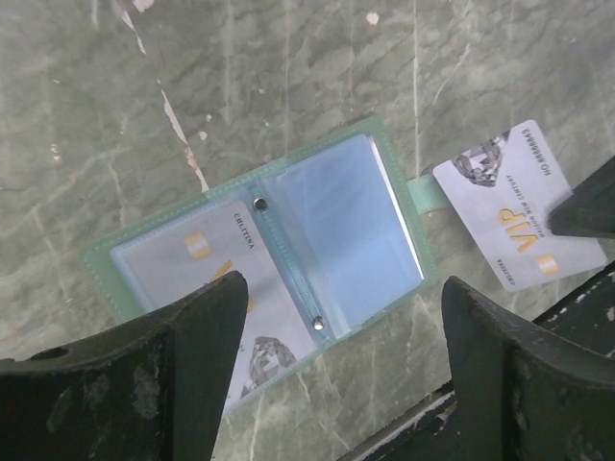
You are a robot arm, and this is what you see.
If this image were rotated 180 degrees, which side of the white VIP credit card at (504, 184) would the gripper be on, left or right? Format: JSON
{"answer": "right"}
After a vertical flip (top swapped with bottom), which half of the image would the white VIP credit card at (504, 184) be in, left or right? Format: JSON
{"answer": "right"}
